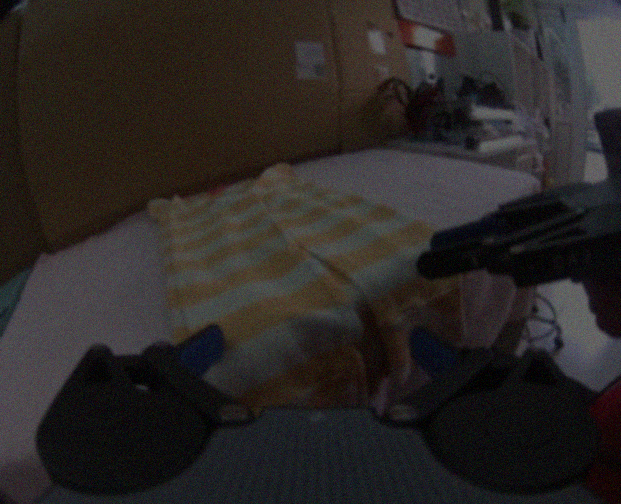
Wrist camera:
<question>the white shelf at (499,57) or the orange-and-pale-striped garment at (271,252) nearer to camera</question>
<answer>the orange-and-pale-striped garment</answer>
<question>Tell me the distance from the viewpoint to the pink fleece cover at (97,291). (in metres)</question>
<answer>0.226m</answer>
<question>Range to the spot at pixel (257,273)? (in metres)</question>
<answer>0.201m</answer>
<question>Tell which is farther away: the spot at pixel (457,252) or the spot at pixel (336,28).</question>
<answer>the spot at pixel (336,28)</answer>
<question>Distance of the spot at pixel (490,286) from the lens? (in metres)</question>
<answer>0.251m</answer>
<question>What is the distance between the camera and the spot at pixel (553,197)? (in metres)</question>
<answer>0.150m</answer>
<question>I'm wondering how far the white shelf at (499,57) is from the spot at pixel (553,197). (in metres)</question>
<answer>1.148m</answer>
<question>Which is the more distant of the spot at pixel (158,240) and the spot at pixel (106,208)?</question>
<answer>the spot at pixel (106,208)</answer>
